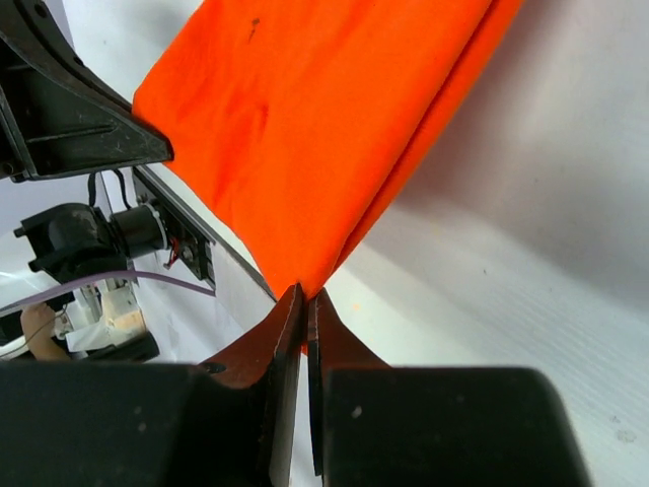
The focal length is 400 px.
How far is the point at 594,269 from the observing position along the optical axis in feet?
0.486

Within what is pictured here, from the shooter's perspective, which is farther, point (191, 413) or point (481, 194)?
point (481, 194)

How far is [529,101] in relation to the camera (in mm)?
145

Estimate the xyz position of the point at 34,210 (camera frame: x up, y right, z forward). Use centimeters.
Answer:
(6.9, -51.2, 69.3)

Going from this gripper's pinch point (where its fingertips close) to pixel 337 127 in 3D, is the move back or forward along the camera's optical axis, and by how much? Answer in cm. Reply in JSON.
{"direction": "forward", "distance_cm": 2.1}

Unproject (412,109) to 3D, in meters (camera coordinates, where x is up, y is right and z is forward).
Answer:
(0.051, 0.032, 0.145)

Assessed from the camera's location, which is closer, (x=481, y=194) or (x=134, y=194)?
(x=481, y=194)

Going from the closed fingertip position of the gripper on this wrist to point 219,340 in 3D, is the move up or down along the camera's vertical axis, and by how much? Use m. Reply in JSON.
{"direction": "down", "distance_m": 0.114}

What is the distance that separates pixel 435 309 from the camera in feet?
0.715

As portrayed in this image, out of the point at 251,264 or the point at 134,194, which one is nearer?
the point at 251,264

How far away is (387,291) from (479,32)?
0.147 meters

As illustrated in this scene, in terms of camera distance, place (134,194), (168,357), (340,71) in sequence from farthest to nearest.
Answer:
(168,357), (134,194), (340,71)

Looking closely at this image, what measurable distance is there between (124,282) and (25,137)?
841 millimetres

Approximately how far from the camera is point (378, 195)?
0.145 metres

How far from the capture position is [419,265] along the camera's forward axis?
215 millimetres

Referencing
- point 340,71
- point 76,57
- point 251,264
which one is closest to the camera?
point 340,71

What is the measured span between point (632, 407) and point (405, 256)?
117 millimetres

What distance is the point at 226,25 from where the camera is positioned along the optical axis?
9.13 inches

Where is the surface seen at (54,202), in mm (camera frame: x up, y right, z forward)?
(85, -489, 711)

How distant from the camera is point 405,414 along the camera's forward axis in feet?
0.100

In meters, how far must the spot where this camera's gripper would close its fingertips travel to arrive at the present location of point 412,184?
0.087

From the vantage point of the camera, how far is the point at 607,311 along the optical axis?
0.150 meters

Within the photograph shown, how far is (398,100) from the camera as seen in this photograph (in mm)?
148

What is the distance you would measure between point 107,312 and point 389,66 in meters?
0.971

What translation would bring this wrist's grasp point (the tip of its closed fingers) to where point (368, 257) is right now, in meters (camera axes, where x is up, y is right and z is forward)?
(0.012, 0.033, 0.095)

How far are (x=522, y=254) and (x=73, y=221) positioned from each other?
0.457 m

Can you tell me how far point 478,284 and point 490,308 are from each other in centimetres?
1.3
